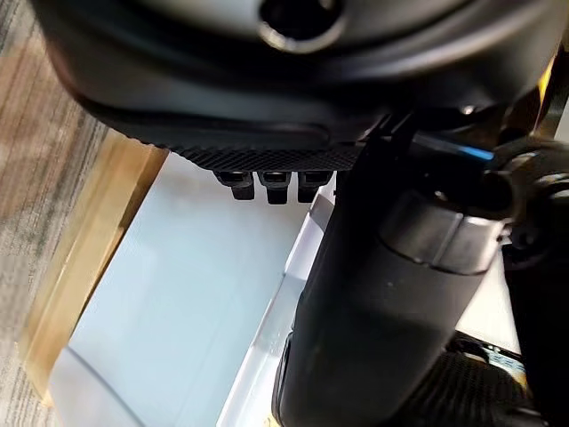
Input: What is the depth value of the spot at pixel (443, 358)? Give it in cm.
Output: 9.2 cm
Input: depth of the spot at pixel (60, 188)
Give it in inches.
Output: 17.4 in
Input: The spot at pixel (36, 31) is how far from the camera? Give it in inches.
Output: 14.8 in
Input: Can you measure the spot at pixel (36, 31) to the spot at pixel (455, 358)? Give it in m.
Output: 0.610 m
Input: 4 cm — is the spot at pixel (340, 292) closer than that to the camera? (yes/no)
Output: No
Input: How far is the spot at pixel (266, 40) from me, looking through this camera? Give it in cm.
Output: 4.8 cm
